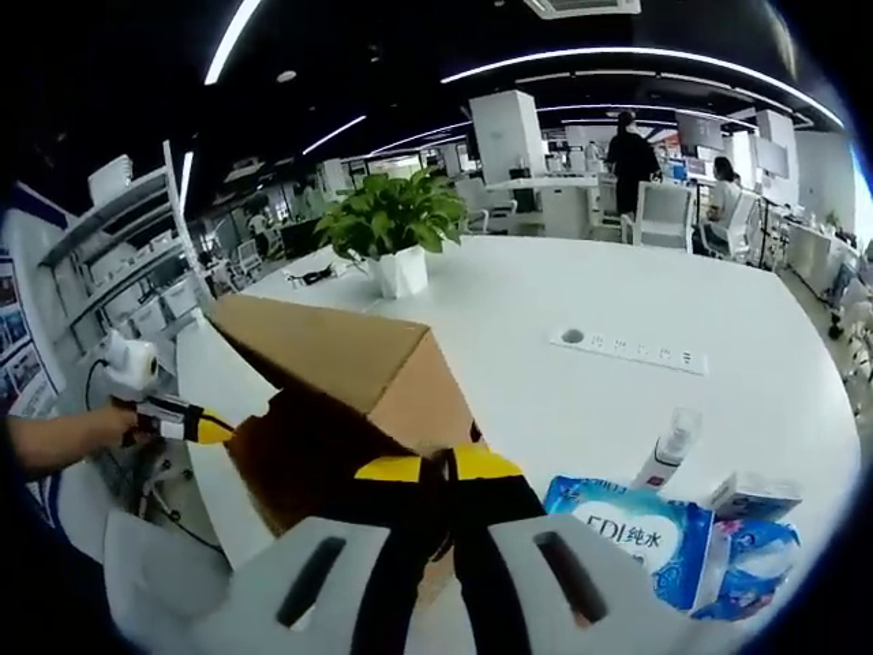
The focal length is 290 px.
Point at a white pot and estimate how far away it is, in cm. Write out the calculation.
Pixel: (401, 273)
Endpoints: (376, 281), (425, 267)
Size in pixels = √((425 - 376)² + (281 - 267)²) = 51 px
Actual size ≈ 13.1 cm
Distance from the camera = focal length × actual size / size in pixels = 290 × 13.1 / 51 = 74.5 cm
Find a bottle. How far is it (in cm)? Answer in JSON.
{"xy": [664, 470], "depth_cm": 15.9}
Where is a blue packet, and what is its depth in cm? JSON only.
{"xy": [647, 515], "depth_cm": 15.6}
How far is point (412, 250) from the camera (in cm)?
68.4
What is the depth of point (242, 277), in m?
4.52
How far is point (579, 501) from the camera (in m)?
0.20
